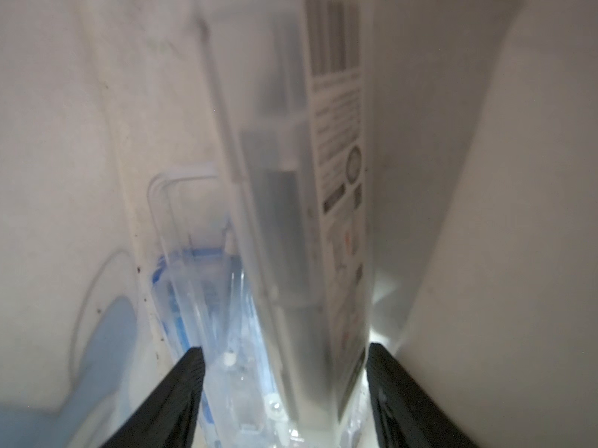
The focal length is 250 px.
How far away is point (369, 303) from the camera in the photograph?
96mm

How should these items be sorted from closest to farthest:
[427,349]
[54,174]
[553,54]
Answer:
[553,54], [54,174], [427,349]

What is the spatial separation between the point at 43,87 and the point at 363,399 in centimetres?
15.1

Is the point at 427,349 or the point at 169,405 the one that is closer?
the point at 169,405

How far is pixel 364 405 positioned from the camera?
10.8 centimetres

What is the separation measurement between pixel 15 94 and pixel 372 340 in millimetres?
141

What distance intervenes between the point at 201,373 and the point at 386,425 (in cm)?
6.7

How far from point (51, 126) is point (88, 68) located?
2.3cm

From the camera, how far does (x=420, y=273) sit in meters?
0.09

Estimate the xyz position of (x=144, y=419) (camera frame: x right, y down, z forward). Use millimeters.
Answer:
(-40, 46, 61)

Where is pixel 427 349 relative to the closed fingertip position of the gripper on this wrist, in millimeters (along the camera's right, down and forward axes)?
(54, -7, 1)

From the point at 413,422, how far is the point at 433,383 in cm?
3.9

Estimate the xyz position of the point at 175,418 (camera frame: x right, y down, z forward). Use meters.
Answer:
(-0.037, 0.053, 0.071)

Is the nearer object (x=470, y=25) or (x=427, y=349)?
(x=470, y=25)

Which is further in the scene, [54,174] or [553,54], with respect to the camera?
[54,174]

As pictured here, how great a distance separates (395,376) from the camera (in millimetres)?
82

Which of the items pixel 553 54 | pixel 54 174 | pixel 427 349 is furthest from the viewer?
pixel 427 349

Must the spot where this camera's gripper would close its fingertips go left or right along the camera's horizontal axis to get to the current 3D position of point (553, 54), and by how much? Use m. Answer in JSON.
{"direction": "right", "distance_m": 0.055}

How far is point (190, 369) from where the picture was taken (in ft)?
0.27

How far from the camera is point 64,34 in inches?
2.75

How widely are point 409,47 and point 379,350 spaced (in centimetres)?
8.9

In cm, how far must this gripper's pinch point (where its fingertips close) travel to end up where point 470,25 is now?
10.7

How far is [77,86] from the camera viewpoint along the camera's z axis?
0.07m

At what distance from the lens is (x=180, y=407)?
7.4cm

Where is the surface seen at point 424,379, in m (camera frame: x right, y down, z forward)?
(0.048, 0.056, 0.103)

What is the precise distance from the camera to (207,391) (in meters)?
0.12
